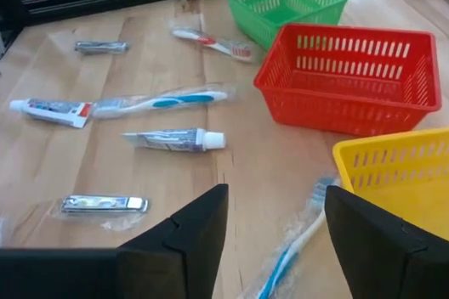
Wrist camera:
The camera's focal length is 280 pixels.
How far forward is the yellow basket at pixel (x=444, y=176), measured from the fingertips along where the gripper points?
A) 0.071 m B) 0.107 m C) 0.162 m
B)
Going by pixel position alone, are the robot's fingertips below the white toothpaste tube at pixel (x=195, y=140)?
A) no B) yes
B)
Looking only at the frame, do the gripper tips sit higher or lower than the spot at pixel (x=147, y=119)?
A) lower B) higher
A)
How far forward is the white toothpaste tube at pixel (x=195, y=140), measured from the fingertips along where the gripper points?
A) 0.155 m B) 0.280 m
A)
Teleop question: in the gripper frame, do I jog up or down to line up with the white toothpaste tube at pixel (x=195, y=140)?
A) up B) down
B)
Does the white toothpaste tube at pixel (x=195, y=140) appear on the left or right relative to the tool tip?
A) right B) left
B)
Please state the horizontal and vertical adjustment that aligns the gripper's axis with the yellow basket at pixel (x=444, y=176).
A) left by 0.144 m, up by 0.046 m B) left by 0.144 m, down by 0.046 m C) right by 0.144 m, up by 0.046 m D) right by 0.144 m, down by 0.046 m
D)
